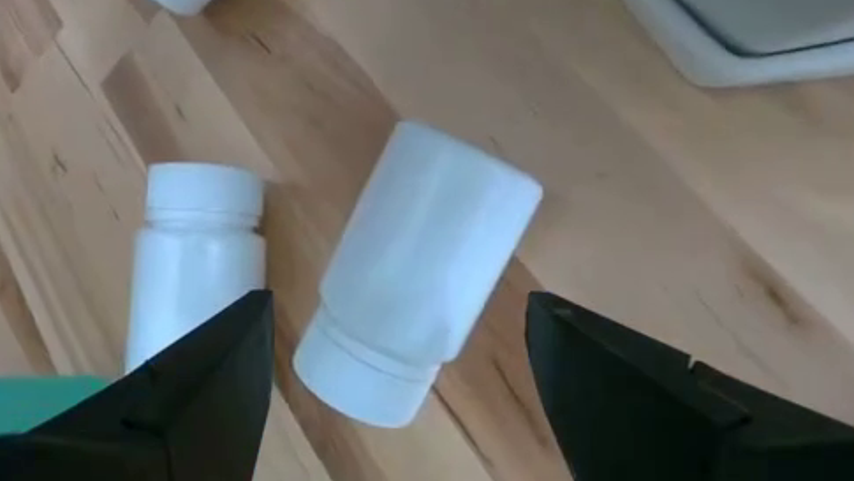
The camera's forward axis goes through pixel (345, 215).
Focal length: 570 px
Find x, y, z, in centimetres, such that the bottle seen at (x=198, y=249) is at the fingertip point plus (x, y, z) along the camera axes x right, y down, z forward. -5.5, -0.9, 5.3
